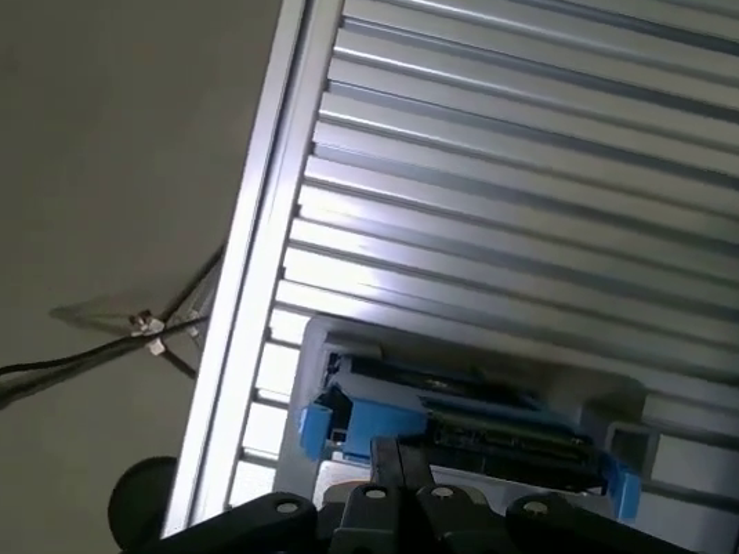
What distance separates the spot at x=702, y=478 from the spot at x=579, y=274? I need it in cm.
It's about 15.4 cm.
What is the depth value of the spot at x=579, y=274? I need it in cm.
Approximately 34.6 cm.
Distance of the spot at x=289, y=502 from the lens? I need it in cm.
Its depth is about 10.3 cm.
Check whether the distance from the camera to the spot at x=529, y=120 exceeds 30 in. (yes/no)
no
